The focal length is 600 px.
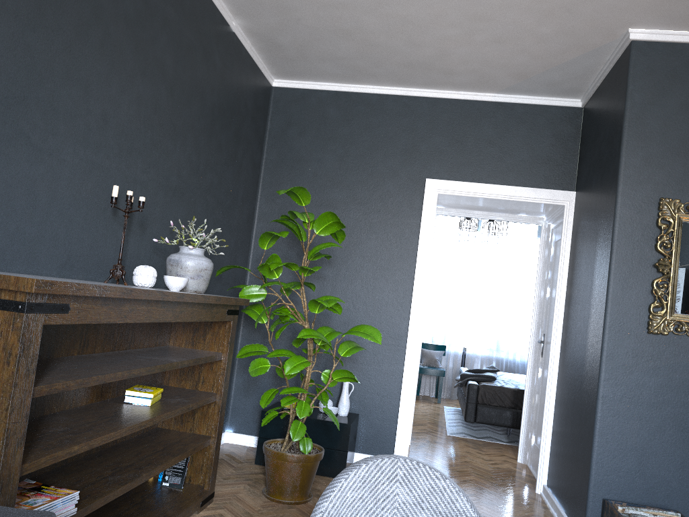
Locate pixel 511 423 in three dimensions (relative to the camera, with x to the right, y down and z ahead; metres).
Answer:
(1.72, 1.61, 6.15)

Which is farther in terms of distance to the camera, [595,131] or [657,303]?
[595,131]

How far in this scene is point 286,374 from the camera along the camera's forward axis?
3446 millimetres

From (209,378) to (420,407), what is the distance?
490 cm

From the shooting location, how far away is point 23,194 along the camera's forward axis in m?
2.21

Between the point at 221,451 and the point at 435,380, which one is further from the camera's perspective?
the point at 435,380

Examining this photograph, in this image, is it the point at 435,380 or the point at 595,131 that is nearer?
the point at 595,131

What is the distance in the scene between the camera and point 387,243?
4.75 m

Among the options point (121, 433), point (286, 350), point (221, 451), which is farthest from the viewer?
point (221, 451)

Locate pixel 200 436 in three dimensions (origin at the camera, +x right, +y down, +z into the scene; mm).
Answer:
(-811, 951, 3368)

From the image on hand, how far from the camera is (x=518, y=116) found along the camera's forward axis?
4683mm

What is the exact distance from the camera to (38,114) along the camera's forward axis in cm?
224

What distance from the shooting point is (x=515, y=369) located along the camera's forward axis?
883 cm

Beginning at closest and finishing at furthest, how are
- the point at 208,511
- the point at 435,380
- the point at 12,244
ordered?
the point at 12,244, the point at 208,511, the point at 435,380

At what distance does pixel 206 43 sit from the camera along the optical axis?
11.9 ft

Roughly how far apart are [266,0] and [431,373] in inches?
235

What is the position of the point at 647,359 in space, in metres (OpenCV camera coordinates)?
(1.70, 0.51, 3.34)

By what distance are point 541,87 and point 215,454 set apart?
11.3 ft

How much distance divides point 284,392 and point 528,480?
8.05 feet

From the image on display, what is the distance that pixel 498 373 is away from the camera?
7.21m

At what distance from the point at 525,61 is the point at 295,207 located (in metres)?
2.04

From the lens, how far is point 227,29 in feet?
12.9

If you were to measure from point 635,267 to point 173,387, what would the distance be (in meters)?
2.73
